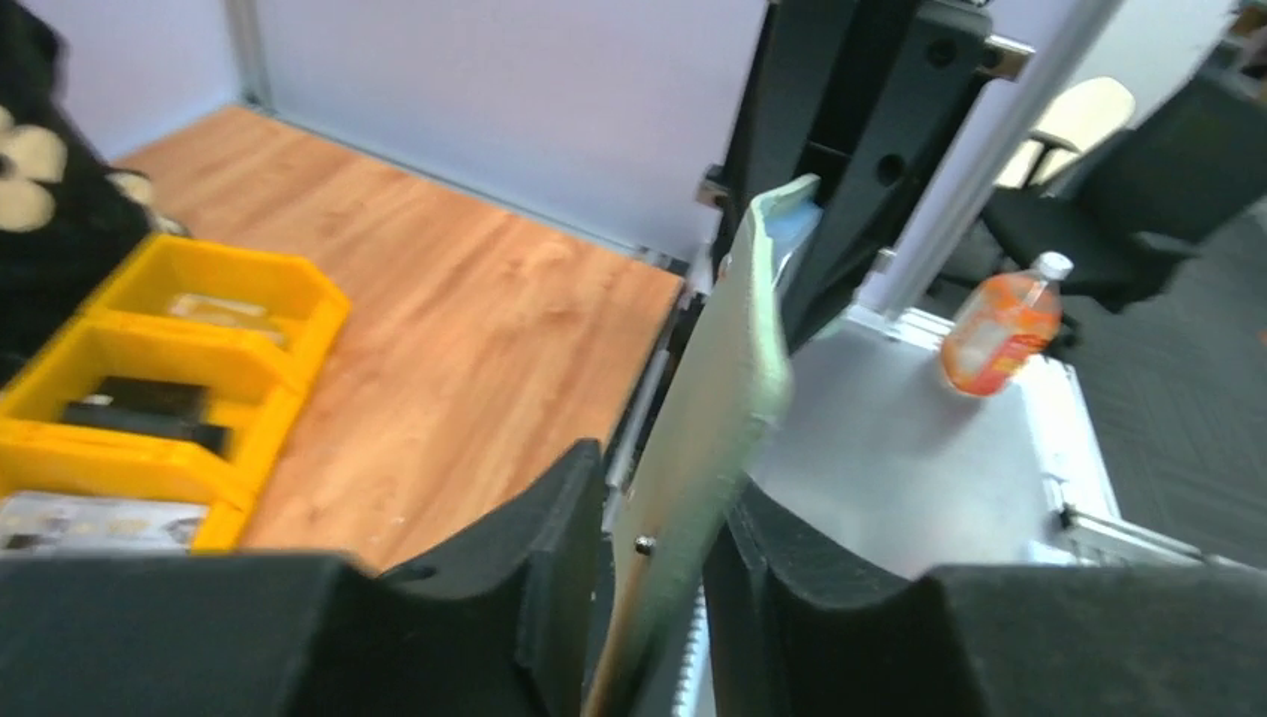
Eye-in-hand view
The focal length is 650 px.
Input: Tell me the actual length of the orange bottle.
Options: 20.7 cm | 30.9 cm
Output: 20.7 cm
Input: Estimate the orange bottle's real width, not how big it looks in the image.
Options: 24.4 cm | 10.7 cm | 16.2 cm
Output: 10.7 cm
